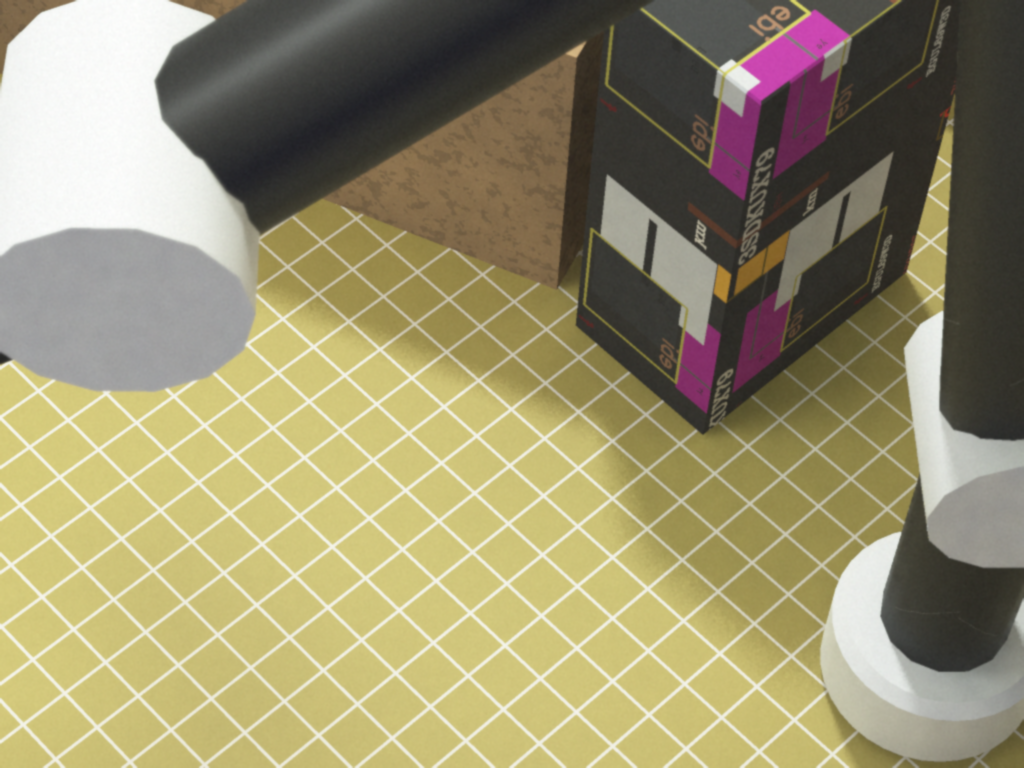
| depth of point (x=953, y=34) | 79 centimeters |
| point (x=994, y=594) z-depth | 73 centimeters |
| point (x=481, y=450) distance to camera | 85 centimeters |
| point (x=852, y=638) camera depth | 78 centimeters |
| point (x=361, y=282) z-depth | 89 centimeters |
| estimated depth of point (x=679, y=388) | 85 centimeters |
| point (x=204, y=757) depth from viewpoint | 78 centimeters |
